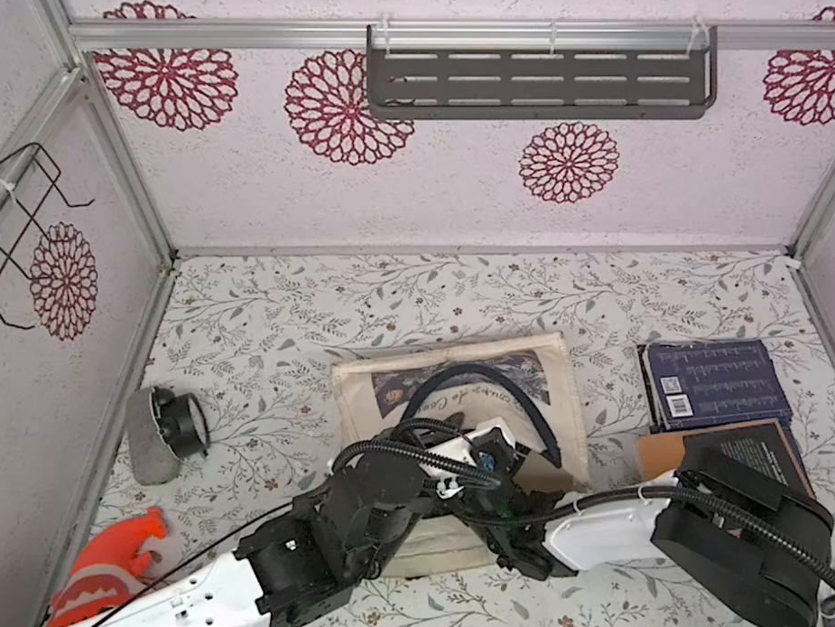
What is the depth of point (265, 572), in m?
0.531
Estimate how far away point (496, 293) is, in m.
1.179
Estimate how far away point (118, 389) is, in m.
1.108
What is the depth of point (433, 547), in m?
0.878
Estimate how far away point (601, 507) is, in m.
0.622
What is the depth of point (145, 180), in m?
1.148
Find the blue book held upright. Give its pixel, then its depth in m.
(684, 380), 0.996 m
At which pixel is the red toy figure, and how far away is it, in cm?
(109, 569), 79.5 cm
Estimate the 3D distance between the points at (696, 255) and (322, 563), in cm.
93.3
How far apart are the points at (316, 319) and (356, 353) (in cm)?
10.6
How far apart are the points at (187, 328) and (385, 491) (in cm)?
72.7
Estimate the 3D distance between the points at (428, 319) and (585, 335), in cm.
26.4
